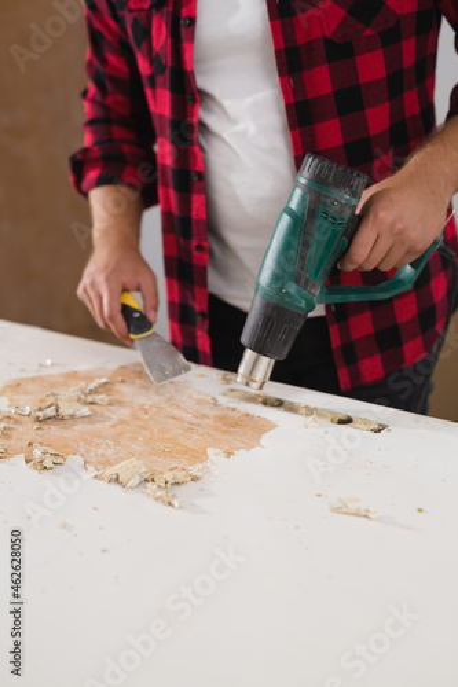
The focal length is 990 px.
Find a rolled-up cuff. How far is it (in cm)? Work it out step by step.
Pixel: (116, 169)
Opposite edges: (69, 161), (156, 175)
Size in pixels = sqrt((156 - 69)^2 + (175 - 161)^2) = 88 px
True size: about 12.2 cm
Depth = focal length * true size / size in pixels = 990 * 12.2 / 88 = 137.2 cm
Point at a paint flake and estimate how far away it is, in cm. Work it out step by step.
Pixel: (123, 473)
Opposite edges: (91, 474), (146, 471)
Size in pixels = sqrt((146 - 91)^2 + (474 - 471)^2) = 55 px
True size: about 5.5 cm
Depth = focal length * true size / size in pixels = 990 * 5.5 / 55 = 99.0 cm
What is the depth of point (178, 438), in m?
1.067
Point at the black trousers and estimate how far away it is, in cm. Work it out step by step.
Pixel: (317, 363)
Opposite edges: (209, 327), (427, 396)
Size in pixels = sqrt((427 - 209)^2 + (396 - 327)^2) = 229 px
True size: about 29.7 cm
Depth = focal length * true size / size in pixels = 990 * 29.7 / 229 = 128.4 cm
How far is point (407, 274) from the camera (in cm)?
108.8
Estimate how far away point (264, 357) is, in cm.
106.9
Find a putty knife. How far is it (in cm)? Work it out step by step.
Pixel: (151, 344)
Opposite edges: (121, 294), (173, 377)
Size in pixels = sqrt((173 - 121)^2 + (377 - 294)^2) = 98 px
True size: about 11.8 cm
Depth = focal length * true size / size in pixels = 990 * 11.8 / 98 = 119.2 cm
